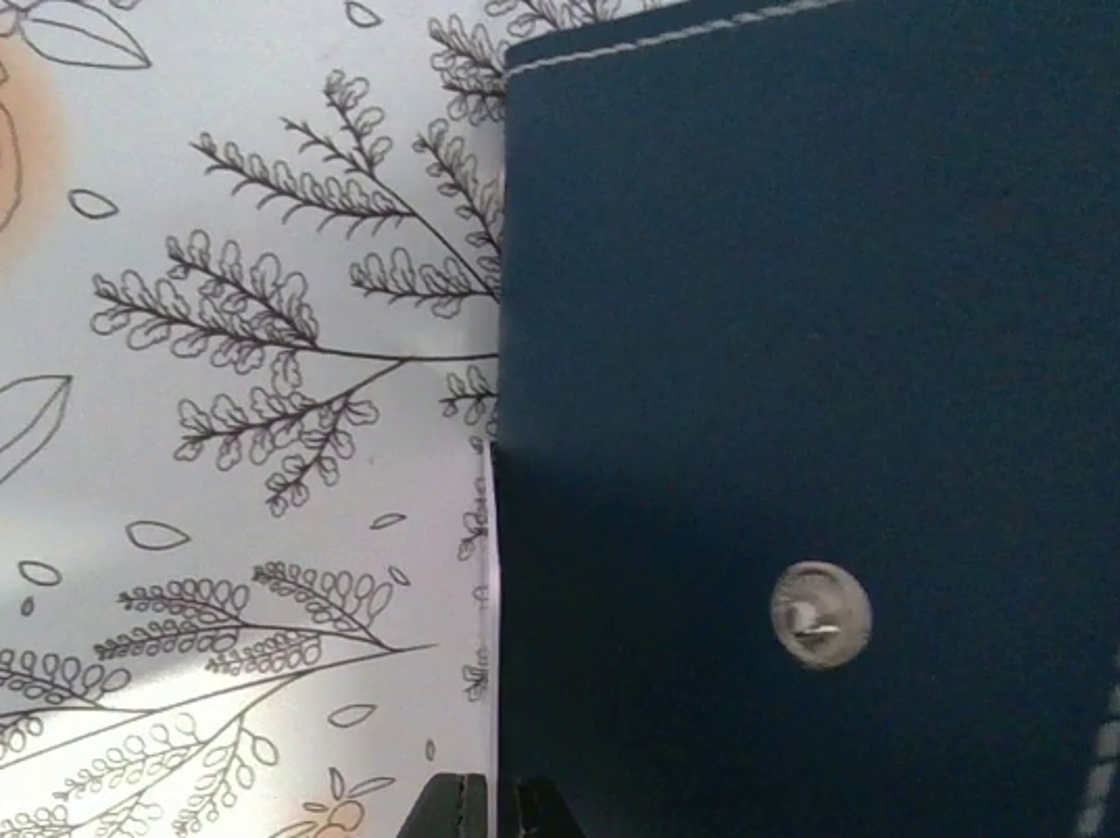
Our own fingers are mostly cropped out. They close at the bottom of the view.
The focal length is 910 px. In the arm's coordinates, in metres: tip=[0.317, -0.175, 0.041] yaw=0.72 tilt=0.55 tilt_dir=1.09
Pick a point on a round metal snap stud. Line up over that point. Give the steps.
Round metal snap stud: pixel (818, 618)
Where the gripper would land: (371, 696)
Offset right in the image ≈ 0.020 m
Offset up in the image ≈ 0.026 m
Image right, in the arm's axes = (cos(yaw), sin(yaw)) = (cos(0.72), sin(0.72)) = (0.752, 0.659)
Image up, in the arm's axes = (-sin(yaw), cos(yaw)) = (-0.659, 0.752)
Move = offset right × image right + offset up × image up = 0.020 × (0.752, 0.659) + 0.026 × (-0.659, 0.752) = (-0.002, 0.033) m
New position = tip + move = (0.317, -0.175) + (-0.002, 0.033) = (0.315, -0.142) m
Length of the move = √((-0.002)² + 0.033²) = 0.033 m
Lined up already (within 0.02 m)? 0.033 ≥ 0.02, so no
